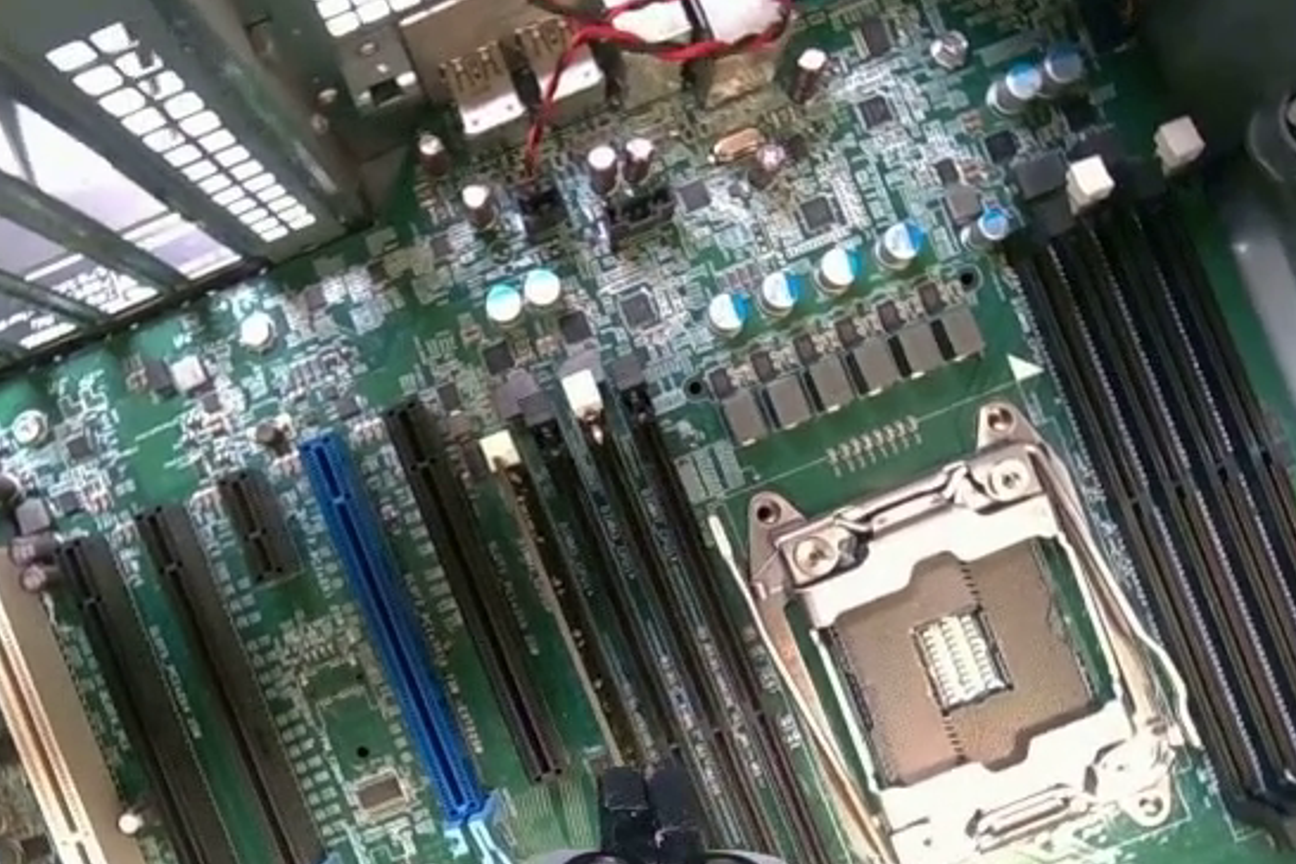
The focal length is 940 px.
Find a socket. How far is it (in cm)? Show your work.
Pixel: (953, 668)
Edges: (894, 488), (1027, 833)
Size in the image = sqrt((1027 - 894)^2 + (833 - 488)^2) = 370 px
Physical size ≈ 8.3 cm
Depth = focal length * physical size / size in the image = 940 * 8.3 / 370 = 21.1 cm
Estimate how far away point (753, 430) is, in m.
0.205
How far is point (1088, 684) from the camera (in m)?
0.208
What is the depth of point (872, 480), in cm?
21.1
